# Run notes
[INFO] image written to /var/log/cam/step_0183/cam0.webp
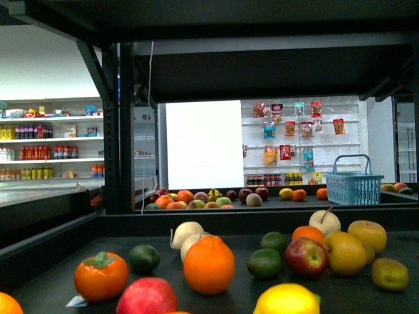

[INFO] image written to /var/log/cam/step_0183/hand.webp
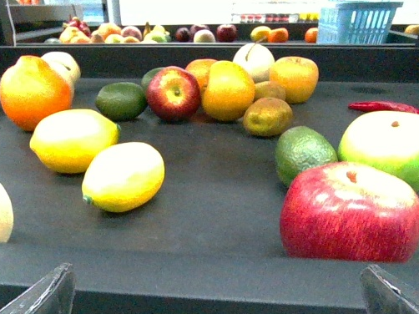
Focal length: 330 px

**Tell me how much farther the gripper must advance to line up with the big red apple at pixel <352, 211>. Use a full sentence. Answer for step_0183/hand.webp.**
Depth-wise, along the approach, the big red apple at pixel <352, 211> lies in front of the fingers by 8.3 cm.

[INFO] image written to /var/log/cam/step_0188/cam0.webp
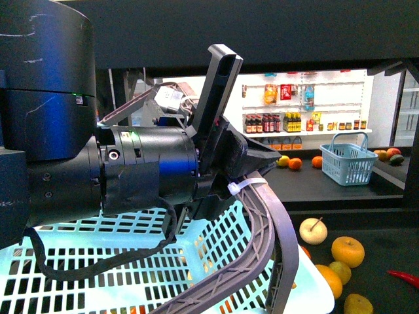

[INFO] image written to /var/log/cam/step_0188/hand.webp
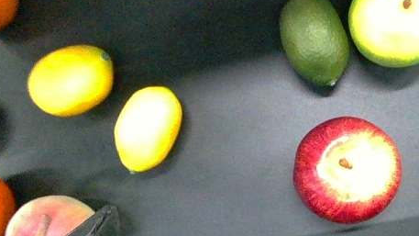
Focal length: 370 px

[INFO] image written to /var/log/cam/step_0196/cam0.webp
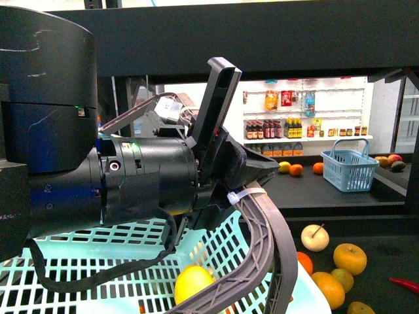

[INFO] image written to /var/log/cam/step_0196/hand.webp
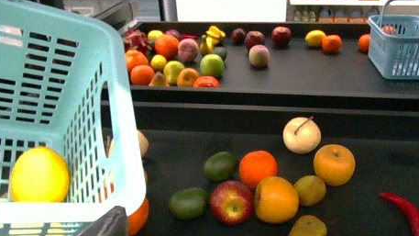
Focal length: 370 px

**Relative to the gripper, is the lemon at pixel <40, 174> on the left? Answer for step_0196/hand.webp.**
Yep

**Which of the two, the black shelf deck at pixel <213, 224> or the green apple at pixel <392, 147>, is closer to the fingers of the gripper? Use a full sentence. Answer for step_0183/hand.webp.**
Checking the black shelf deck at pixel <213, 224> against the green apple at pixel <392, 147>, the one nearer my gripper is the black shelf deck.

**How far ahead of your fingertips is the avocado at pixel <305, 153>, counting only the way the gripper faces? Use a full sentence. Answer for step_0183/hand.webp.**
The forward offset of the avocado at pixel <305, 153> from the gripper's fingertips along the approach axis is 21.2 cm.

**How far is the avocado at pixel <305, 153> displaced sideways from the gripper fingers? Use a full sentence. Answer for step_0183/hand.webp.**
The arm's lateral step to align the jaws with the avocado at pixel <305, 153> is 9.9 cm to the right.

